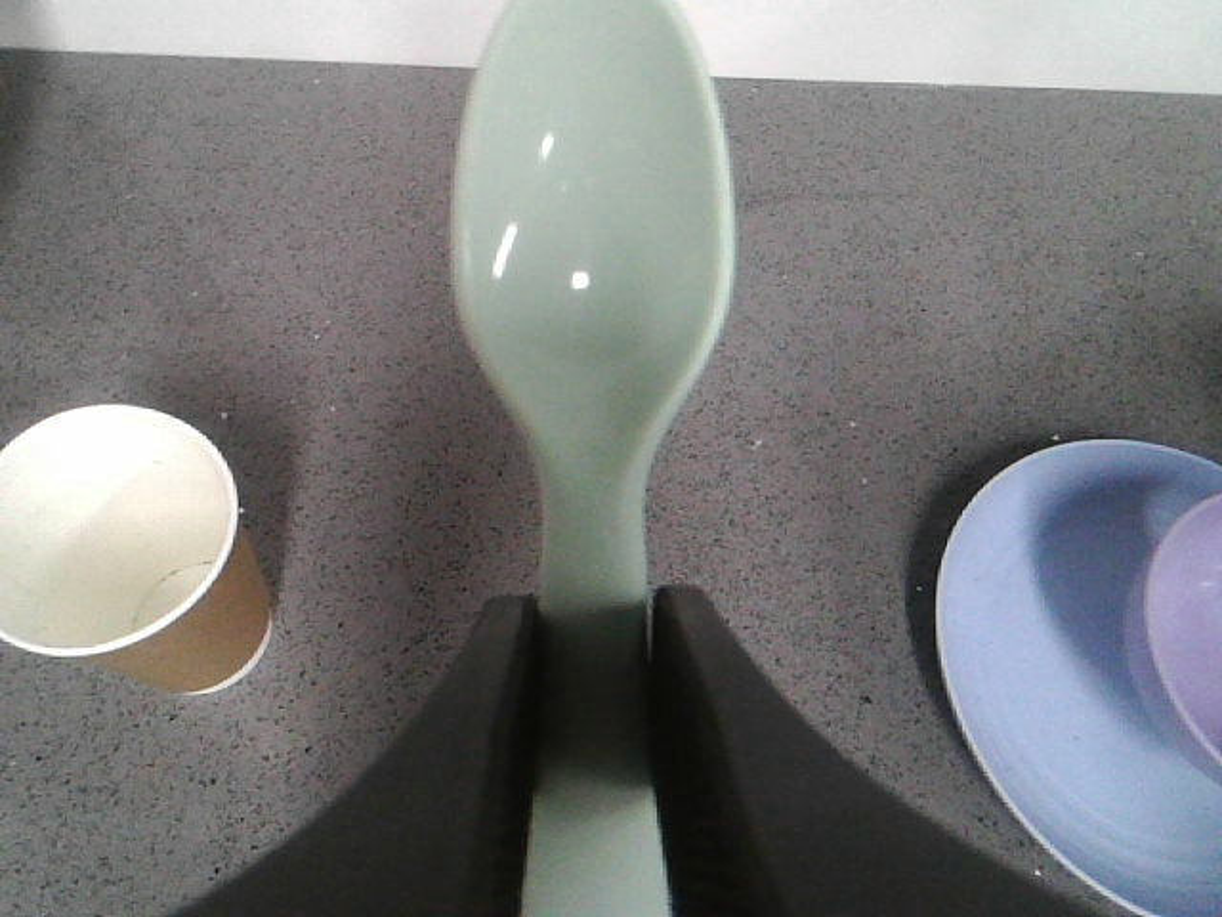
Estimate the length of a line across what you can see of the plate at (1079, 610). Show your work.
Actual size: about 20.2 cm
Endpoints: (1079, 442), (1079, 875)
Apparent size = 875 - 442 = 433 px
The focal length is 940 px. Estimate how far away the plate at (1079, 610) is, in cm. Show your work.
Depth = focal length * actual size / apparent size = 940 * 20.2 / 433 = 43.9 cm
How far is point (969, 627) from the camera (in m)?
0.44
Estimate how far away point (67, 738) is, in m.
0.41
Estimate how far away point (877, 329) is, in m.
0.54
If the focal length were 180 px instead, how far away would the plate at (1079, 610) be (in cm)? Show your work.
Depth = focal length * actual size / apparent size = 180 * 20.2 / 433 = 8.4 cm
